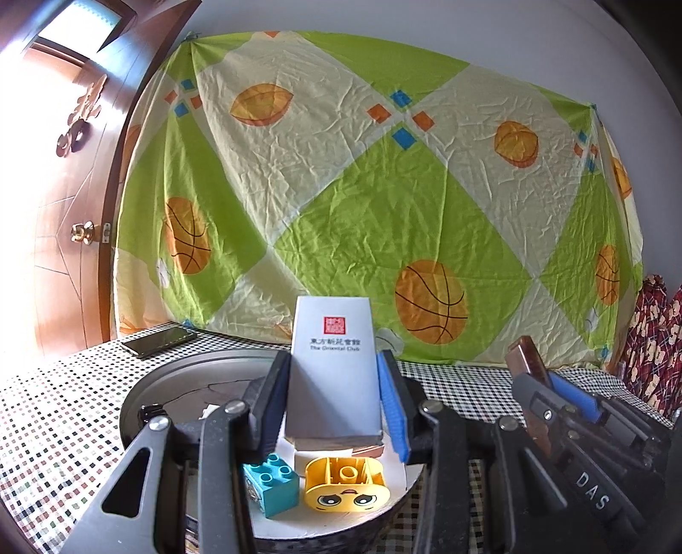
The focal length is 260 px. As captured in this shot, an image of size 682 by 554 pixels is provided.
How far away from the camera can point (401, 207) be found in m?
0.437

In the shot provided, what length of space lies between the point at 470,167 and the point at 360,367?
481 millimetres

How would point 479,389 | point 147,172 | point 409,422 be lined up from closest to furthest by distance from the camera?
point 409,422, point 479,389, point 147,172

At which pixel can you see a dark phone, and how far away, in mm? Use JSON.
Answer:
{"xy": [158, 341], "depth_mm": 403}

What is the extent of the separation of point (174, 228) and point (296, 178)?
27.8cm

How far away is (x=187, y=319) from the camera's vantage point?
1.657 feet

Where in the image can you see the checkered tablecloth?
(51,418)

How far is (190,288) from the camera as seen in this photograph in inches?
18.92

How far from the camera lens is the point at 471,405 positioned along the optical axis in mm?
336

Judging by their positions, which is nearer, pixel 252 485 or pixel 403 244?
pixel 252 485

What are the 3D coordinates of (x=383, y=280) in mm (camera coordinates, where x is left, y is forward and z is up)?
(-90, 460, 20)

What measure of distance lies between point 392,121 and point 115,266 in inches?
27.56

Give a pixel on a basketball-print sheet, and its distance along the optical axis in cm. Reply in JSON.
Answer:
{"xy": [362, 191], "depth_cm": 43.7}

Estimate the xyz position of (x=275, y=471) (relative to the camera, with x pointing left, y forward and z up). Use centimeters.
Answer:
(4.1, 14.8, -12.7)

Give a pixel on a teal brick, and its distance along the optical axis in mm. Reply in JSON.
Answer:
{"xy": [271, 477], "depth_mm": 138}

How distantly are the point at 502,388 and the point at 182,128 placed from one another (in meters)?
0.874

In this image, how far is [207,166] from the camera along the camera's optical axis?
1.520 ft

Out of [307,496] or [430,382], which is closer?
[307,496]

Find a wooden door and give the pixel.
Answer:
(64,191)

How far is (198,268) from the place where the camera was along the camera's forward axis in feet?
1.598

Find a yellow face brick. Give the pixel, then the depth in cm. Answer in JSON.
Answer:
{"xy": [346, 484], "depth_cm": 14.9}

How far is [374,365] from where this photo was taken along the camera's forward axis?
0.114m

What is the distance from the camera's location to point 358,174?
0.435 meters
